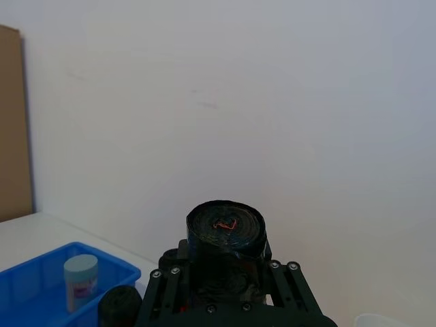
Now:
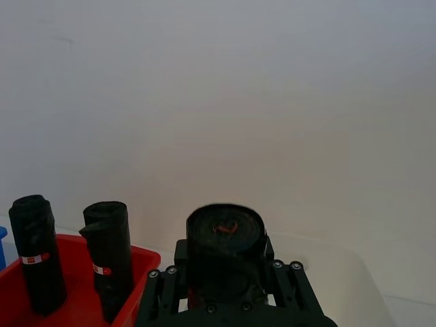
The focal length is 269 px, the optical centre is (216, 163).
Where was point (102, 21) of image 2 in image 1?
[248, 89]
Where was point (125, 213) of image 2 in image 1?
hidden
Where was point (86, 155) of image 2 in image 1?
hidden
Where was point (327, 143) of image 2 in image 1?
out of view
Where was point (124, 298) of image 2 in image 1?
out of view
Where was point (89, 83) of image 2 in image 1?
[227, 142]
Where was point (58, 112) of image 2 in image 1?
[193, 166]
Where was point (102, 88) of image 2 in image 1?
[238, 148]
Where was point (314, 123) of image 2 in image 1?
out of view
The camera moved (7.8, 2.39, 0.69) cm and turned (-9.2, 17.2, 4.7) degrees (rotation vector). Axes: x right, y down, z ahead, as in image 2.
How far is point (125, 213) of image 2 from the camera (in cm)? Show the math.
In image 1: hidden, so can't triangulate
Depth: about 30.8 cm
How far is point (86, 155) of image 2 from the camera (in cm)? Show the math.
In image 1: hidden, so can't triangulate
Depth: about 46.5 cm
